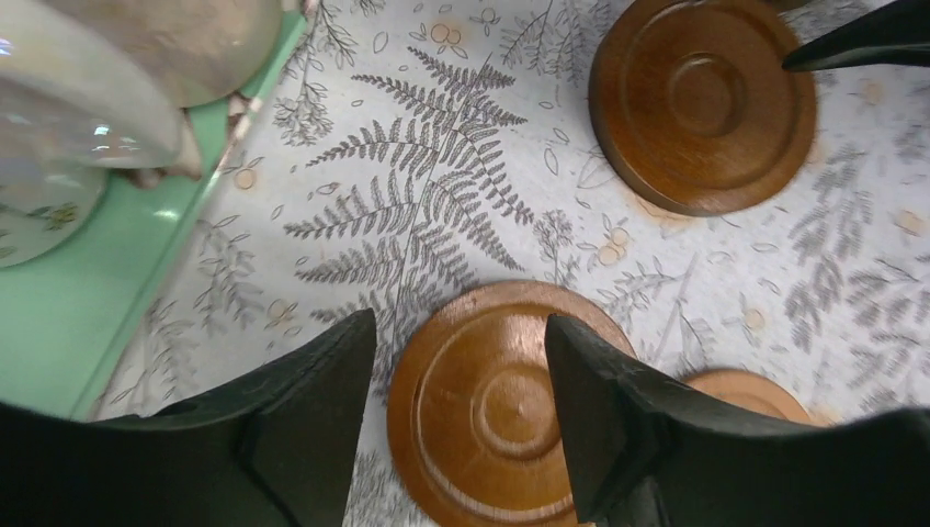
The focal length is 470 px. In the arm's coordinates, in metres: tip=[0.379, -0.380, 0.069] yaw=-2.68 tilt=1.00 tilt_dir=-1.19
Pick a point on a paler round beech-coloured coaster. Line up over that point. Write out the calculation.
Paler round beech-coloured coaster: at (740, 389)
Going straight down, the gripper lands at: (448, 327)
Gap right in the image ≈ 0.132 m
Gap up in the image ≈ -0.027 m
Image right, in the arm's axes = (cos(yaw), sin(yaw)) = (cos(-2.68), sin(-2.68)) = (-0.895, -0.445)
Image up, in the arm's axes = (-sin(yaw), cos(yaw)) = (0.445, -0.895)
Move = gap right · image right + gap up · image up = 0.132 · (-0.895, -0.445) + (-0.027) · (0.445, -0.895) = (-0.130, -0.035) m
Target = tip + move = (0.379, -0.380) + (-0.130, -0.035) = (0.249, -0.415) m
Distance to move = √((-0.130)² + (-0.035)²) = 0.135 m
Lined up already (within 0.02 m)? 0.135 ≥ 0.02, so no
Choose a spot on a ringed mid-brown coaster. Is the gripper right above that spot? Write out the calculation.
Ringed mid-brown coaster: at (705, 115)
Going straight down, the gripper lands at: (448, 327)
Gap right in the image ≈ 0.120 m
Gap up in the image ≈ 0.097 m
Image right, in the arm's axes = (cos(yaw), sin(yaw)) = (cos(-2.68), sin(-2.68)) = (-0.895, -0.445)
Image up, in the arm's axes = (-sin(yaw), cos(yaw)) = (0.445, -0.895)
Move = gap right · image right + gap up · image up = 0.120 · (-0.895, -0.445) + 0.097 · (0.445, -0.895) = (-0.064, -0.140) m
Target = tip + move = (0.379, -0.380) + (-0.064, -0.140) = (0.315, -0.520) m
Distance to move = √((-0.064)² + (-0.140)²) = 0.154 m
Lined up (within 0.02 m)? 0.154 ≥ 0.02, so no
